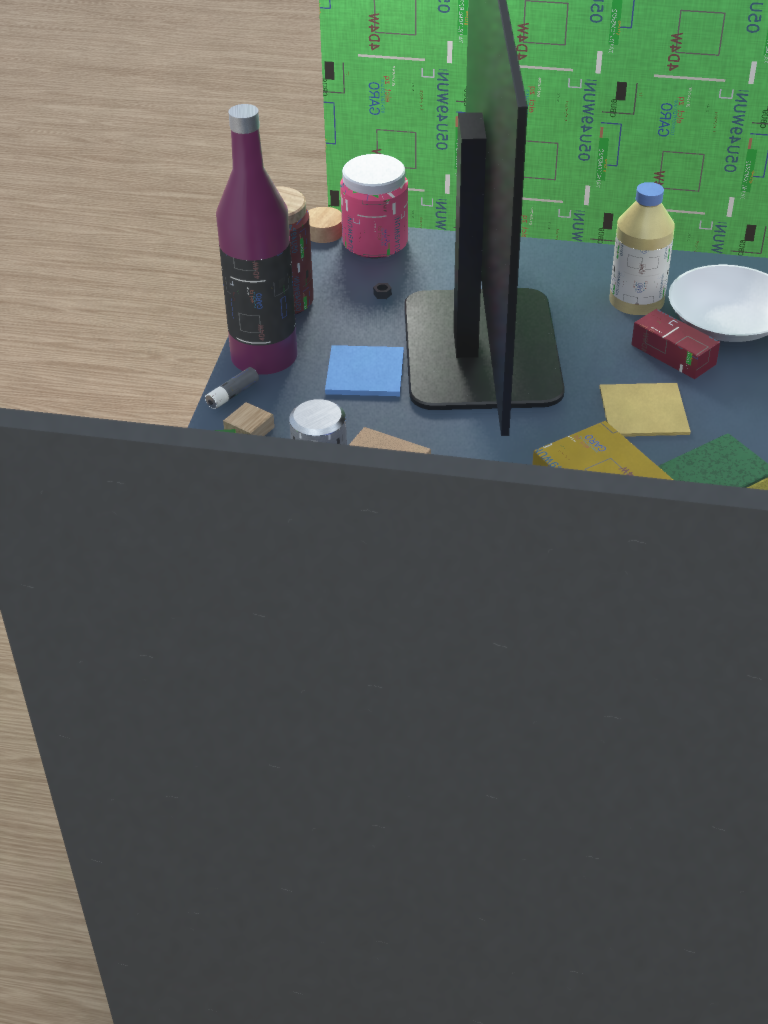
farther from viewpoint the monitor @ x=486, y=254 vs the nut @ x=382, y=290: The nut.
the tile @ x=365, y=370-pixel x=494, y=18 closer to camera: Pixel x=494, y=18.
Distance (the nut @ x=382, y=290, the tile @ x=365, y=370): 17 centimeters.
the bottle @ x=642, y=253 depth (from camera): 167 centimeters.
